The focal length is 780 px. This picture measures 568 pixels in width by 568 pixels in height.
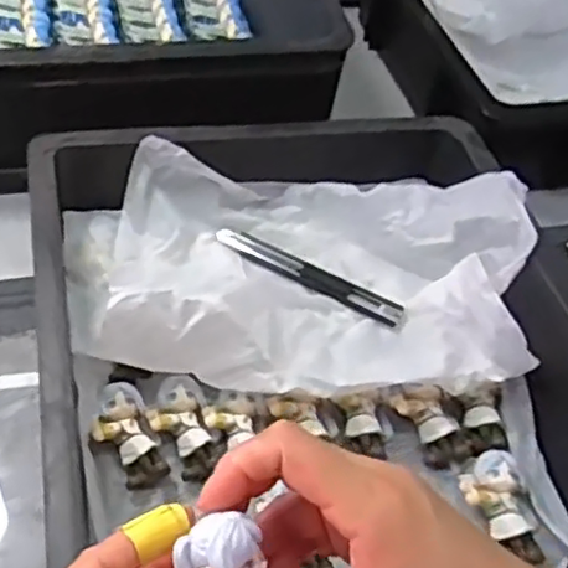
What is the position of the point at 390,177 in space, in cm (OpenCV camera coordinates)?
(7.3, -7.7, 58.5)

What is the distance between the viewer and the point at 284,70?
595mm

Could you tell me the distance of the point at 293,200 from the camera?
0.572 metres

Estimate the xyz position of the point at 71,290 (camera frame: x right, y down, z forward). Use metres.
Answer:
(-0.143, 0.004, 0.508)

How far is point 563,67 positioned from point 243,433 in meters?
0.494

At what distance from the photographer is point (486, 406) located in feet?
1.630

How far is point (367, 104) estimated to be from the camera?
2.406ft

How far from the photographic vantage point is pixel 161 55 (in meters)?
0.552

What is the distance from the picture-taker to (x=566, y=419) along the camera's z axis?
0.475 metres

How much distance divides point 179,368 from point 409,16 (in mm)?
418

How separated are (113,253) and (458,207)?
9.03 inches

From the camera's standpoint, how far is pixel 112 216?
1.755 feet

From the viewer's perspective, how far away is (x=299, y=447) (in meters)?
0.280

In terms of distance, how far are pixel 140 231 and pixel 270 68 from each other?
164mm

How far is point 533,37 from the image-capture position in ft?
2.538

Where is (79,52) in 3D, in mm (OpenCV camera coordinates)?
(-142, -161, 527)

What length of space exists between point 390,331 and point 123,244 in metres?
0.186
